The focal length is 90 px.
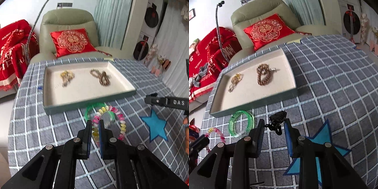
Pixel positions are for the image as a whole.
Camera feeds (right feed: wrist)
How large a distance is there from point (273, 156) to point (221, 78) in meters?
0.370

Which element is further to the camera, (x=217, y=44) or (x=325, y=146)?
(x=217, y=44)

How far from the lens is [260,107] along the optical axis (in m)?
0.219

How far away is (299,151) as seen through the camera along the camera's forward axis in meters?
0.063

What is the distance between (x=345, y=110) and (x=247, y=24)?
115.9 cm

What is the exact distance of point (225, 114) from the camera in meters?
0.224

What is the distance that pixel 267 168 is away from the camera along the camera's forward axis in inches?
5.16

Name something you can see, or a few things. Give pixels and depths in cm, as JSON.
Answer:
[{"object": "black hair clip", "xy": [277, 120], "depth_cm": 11.1}, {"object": "checked cloth", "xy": [341, 87], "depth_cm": 18.8}, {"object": "tray", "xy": [253, 102], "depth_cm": 19.3}]

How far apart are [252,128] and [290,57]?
26.0 centimetres

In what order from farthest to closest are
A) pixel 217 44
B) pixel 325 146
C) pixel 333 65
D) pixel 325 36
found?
1. pixel 217 44
2. pixel 325 36
3. pixel 333 65
4. pixel 325 146

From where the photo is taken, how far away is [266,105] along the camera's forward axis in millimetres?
217

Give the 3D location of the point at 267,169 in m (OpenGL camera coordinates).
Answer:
(-0.026, -0.148, -0.129)

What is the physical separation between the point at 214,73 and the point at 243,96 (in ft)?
2.568

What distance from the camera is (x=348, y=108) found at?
0.512 ft

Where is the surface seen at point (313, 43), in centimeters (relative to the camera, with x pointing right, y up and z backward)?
(13.5, 22.0, -33.0)

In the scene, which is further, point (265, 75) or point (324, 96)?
point (265, 75)

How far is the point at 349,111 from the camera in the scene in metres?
0.153

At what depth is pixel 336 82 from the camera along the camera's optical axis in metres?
0.199
